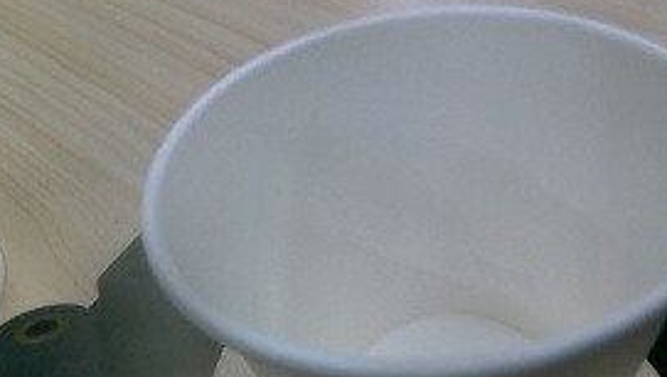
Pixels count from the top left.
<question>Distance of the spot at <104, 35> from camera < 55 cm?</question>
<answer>Yes</answer>
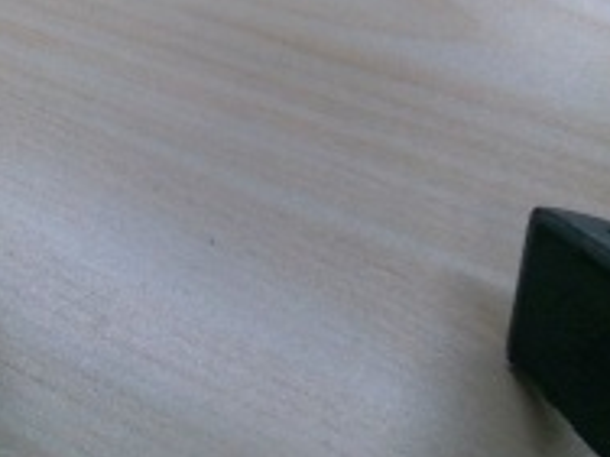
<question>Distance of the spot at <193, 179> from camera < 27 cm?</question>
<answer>Yes</answer>
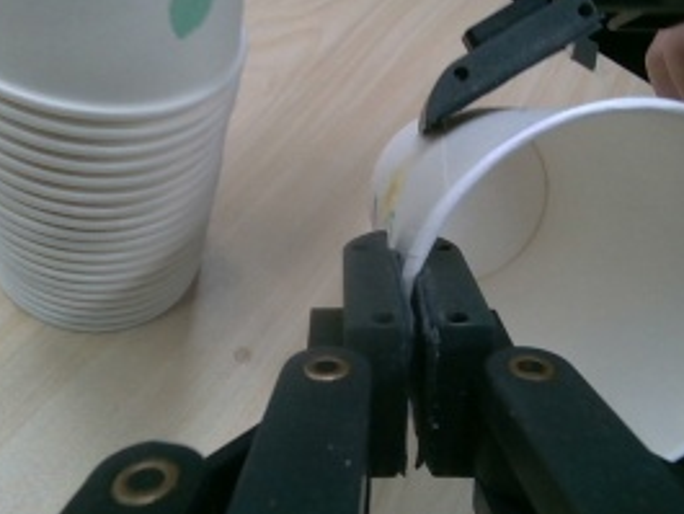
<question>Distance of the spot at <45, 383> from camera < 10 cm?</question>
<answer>No</answer>
